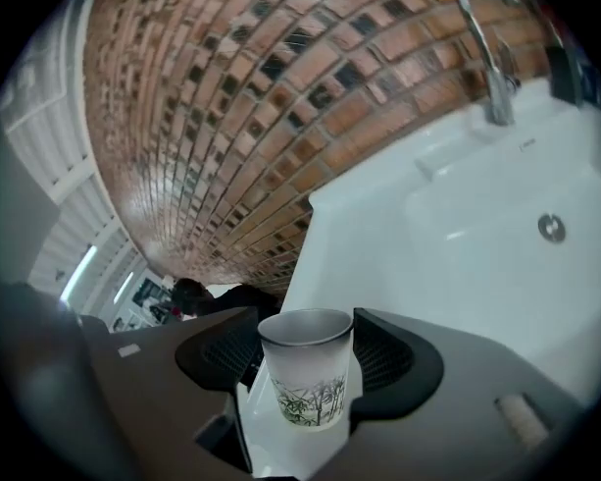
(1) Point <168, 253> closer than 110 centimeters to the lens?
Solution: nope
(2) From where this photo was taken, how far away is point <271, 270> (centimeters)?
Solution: 88.5 centimeters
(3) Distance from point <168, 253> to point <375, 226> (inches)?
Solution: 88.0 inches
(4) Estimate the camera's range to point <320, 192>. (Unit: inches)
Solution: 15.3 inches
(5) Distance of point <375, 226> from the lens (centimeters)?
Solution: 24.5 centimeters
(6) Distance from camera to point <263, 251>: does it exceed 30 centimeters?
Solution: yep
